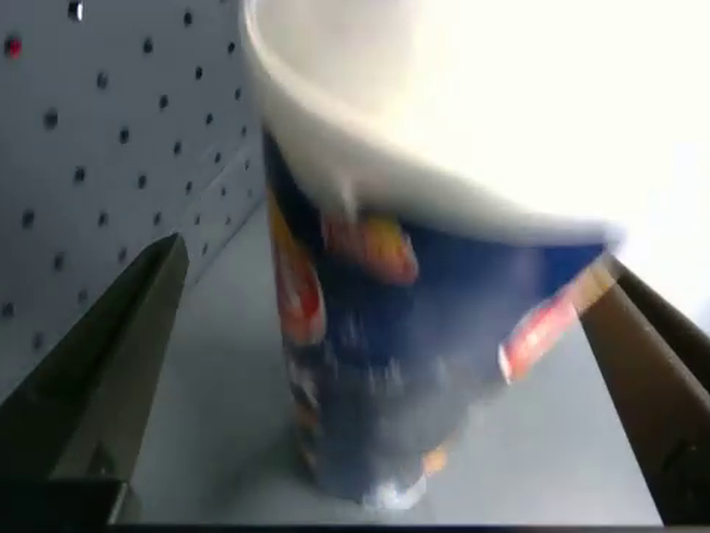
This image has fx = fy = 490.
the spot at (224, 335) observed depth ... 260 millimetres.
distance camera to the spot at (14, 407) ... 73 millimetres.
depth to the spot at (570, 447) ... 232 millimetres.
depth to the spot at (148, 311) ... 101 millimetres.
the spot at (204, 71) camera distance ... 232 millimetres.
